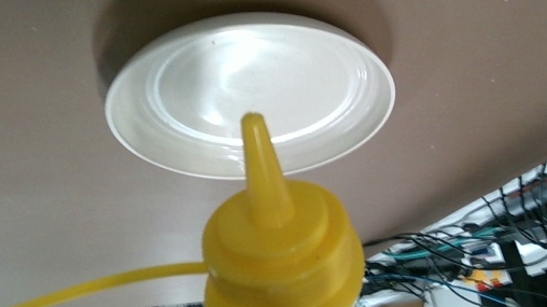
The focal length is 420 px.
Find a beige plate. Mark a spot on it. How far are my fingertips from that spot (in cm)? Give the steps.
Where the fingertips would meet: pixel (305, 299), depth ~ 16.4 cm
Beige plate: pixel (250, 91), depth ~ 30.3 cm
Forward = object depth - fingertip depth = 30.3 - 16.4 = 13.9 cm
Right of the fingertips ~ -4.9 cm
Down from the fingertips ~ -10.1 cm
Distance = sqrt(forward**2 + right**2 + down**2) = sqrt(13.9**2 + (-4.9)**2 + (-10.1)**2) = 17.9 cm
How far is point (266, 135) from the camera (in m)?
0.105
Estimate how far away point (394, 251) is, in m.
0.901
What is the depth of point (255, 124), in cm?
10.3
